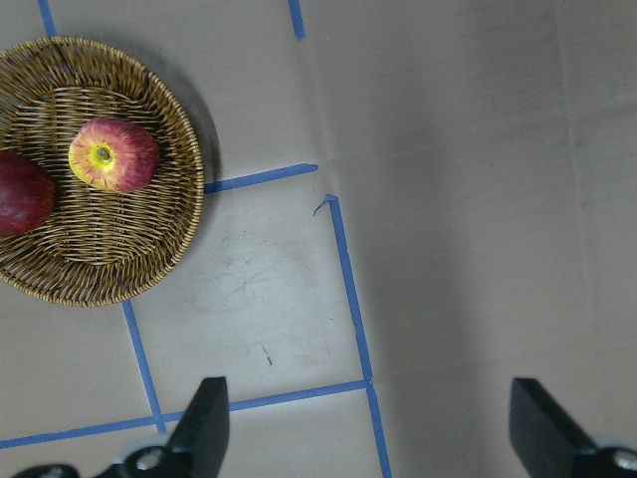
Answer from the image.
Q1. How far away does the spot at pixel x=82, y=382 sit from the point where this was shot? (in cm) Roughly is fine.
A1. 52

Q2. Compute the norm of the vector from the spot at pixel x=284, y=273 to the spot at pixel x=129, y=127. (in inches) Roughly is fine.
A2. 8

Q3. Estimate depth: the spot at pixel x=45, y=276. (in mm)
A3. 474

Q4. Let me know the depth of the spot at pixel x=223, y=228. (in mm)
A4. 477

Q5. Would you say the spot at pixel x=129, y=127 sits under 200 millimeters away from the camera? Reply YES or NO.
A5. NO

